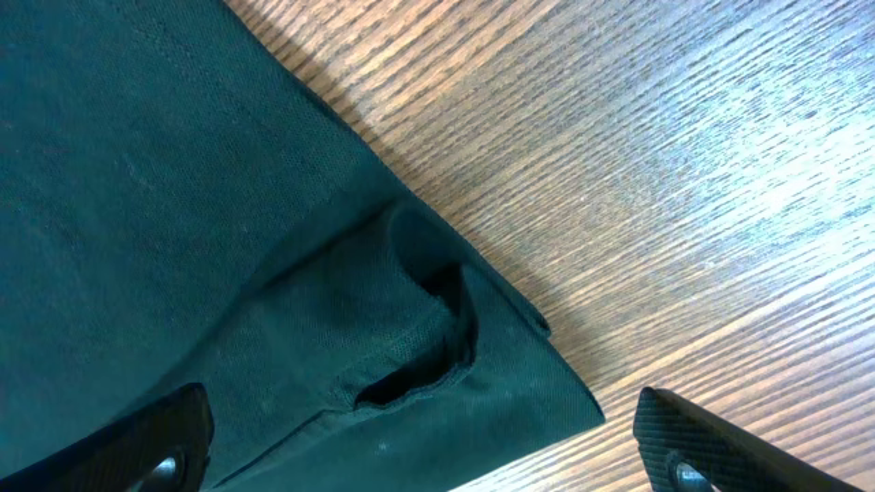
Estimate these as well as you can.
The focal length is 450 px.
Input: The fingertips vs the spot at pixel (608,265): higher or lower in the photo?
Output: Lower.
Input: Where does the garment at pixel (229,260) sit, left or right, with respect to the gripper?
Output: Left.
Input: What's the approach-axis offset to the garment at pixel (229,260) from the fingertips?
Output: About 57 millimeters.
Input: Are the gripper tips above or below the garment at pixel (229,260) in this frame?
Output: Below.
